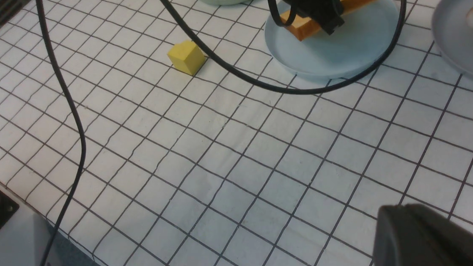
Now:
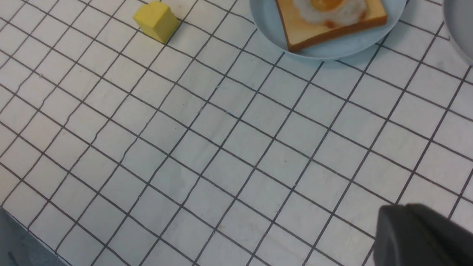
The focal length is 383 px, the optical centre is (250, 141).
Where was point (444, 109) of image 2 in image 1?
[441, 110]
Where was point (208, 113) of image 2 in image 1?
[231, 127]
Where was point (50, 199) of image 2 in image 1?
[89, 208]
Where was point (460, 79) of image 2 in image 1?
[453, 85]
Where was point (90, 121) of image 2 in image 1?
[128, 140]
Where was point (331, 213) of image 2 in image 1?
[346, 204]
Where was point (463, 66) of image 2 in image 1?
[454, 75]
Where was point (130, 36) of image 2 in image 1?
[163, 71]
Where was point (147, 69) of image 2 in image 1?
[178, 96]
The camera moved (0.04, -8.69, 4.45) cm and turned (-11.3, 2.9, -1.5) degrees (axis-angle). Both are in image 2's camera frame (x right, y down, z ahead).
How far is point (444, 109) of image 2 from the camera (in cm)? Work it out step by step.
In image 1: (441, 110)
Lens distortion: small
Corrected for the turn = (441, 110) rotated by (11.3, -2.9, 1.5) degrees = (425, 38)
Parallax in y = 38 - 109 = -71 px
Pixels from centre = 38 - 141 = -103 px
Depth = (focal length · move down - pixels from centre · move ahead) / parallax = (383 · (-8.69) - (-103) · 4.45) / (-71) = (-3328.27 - (-458.35)) / (-71) = -2869.92 / (-71) = 40.4 cm
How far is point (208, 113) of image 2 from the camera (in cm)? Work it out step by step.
In image 1: (231, 127)
Lens distortion: small
Corrected for the turn = (231, 127) rotated by (11.3, -2.9, 1.5) degrees = (212, 49)
Parallax in y = 49 - 113 = -64 px
Pixels from centre = 49 - 141 = -92 px
Depth = (focal length · move down - pixels from centre · move ahead) / parallax = (383 · (-8.69) - (-92) · 4.45) / (-64) = (-3328.27 - (-409.4)) / (-64) = -2918.87 / (-64) = 45.6 cm
